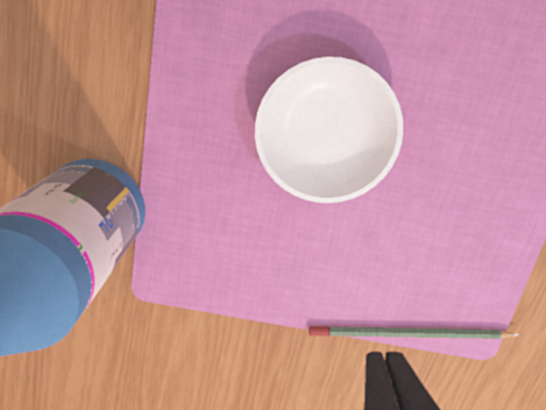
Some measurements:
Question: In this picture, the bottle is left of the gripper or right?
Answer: Easy: left.

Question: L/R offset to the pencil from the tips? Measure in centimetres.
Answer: Close to 6.2 cm to the right.

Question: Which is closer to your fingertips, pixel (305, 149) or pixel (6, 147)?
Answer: Go with pixel (305, 149).

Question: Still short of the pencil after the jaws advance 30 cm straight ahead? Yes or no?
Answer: no

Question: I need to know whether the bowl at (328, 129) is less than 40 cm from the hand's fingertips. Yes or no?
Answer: yes

